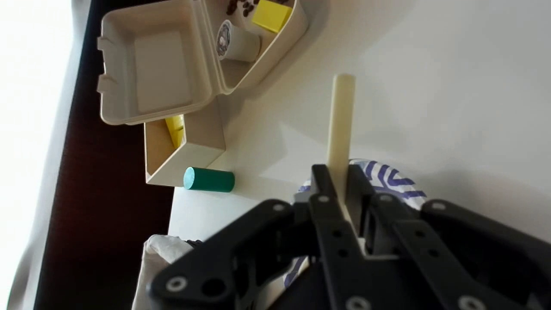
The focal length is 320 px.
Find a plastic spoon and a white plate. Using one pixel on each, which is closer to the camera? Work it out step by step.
Plastic spoon: pixel (342, 116), depth ≈ 16.1 cm
White plate: pixel (393, 179), depth ≈ 22.8 cm
Comparison: 16.1 < 22.8
Closer: plastic spoon
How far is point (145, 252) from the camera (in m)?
0.382
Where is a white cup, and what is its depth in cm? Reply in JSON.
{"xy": [239, 42], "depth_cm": 40.2}
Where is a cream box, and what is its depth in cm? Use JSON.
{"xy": [204, 131], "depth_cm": 44.2}
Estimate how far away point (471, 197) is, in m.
0.224
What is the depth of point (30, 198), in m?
0.911
